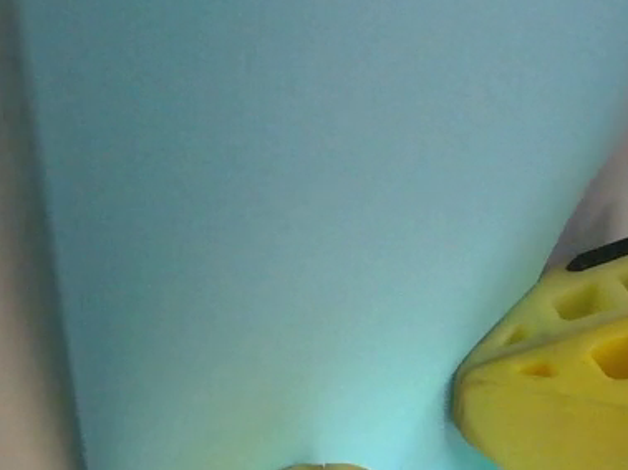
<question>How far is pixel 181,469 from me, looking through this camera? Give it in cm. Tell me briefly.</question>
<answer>From the lens, pixel 181,469 is about 7.7 cm away.</answer>
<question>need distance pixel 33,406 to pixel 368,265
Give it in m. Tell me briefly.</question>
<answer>The straight-line distance between pixel 33,406 and pixel 368,265 is 0.051 m.</answer>
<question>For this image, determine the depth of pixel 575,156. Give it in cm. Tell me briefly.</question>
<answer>Pixel 575,156 has a depth from the camera of 14.9 cm.</answer>
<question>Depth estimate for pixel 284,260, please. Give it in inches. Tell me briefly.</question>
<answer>The distance between the lens and pixel 284,260 is 3.3 in.</answer>
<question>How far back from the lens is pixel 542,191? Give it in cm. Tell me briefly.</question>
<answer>Measured from the camera, pixel 542,191 is 13.9 cm away.</answer>
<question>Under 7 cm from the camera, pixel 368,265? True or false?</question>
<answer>False.</answer>
